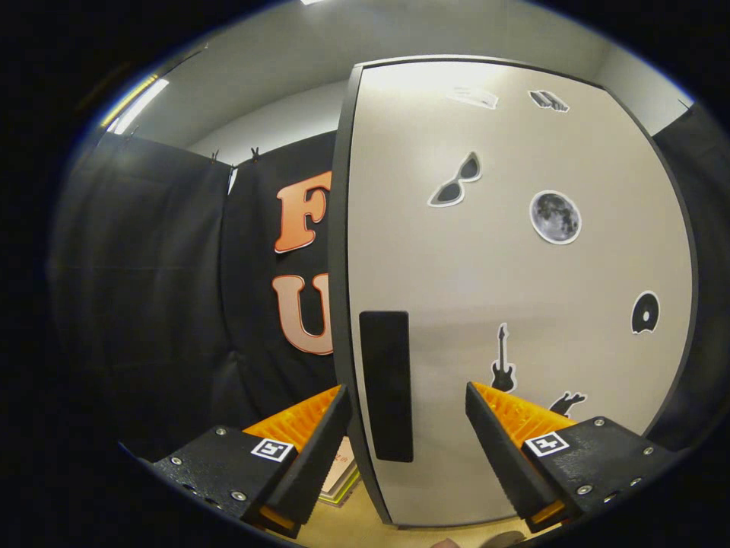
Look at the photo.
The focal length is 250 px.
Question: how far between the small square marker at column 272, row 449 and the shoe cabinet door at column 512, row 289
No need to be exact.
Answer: Best guess: 16 centimetres.

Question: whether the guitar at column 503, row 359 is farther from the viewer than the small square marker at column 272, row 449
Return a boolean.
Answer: true

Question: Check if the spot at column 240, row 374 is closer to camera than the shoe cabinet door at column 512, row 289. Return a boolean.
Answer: false

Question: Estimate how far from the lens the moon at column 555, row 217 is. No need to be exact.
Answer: Around 13 centimetres.

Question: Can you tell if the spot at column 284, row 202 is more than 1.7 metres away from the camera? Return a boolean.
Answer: false

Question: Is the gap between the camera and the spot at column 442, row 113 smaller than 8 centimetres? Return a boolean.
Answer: false

